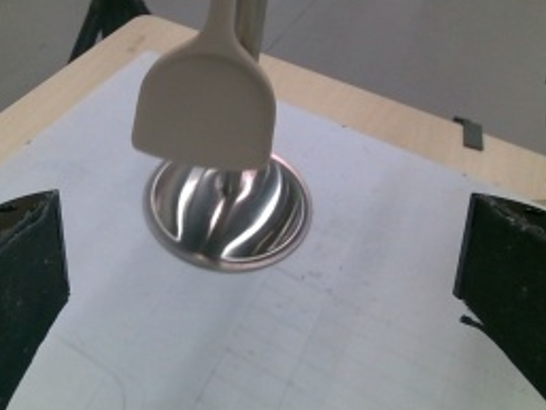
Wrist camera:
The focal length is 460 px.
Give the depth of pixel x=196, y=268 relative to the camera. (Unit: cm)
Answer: 36.3 cm.
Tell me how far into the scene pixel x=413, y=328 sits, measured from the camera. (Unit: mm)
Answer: 362 mm.
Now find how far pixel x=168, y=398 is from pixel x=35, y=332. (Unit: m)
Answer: 0.247 m.
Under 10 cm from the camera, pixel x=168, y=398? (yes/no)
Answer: No.
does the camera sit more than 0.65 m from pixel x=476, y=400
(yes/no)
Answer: No.
